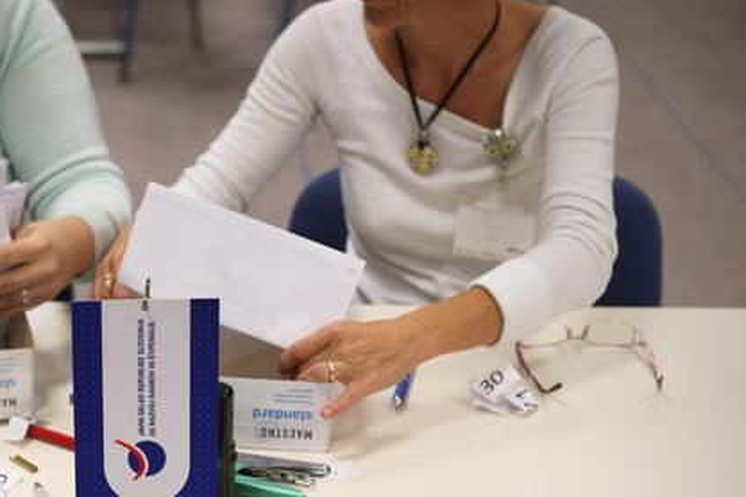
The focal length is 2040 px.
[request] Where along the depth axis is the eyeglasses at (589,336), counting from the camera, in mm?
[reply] Around 1973 millimetres.
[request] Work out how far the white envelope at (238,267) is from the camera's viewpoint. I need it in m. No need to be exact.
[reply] Around 1.77 metres.
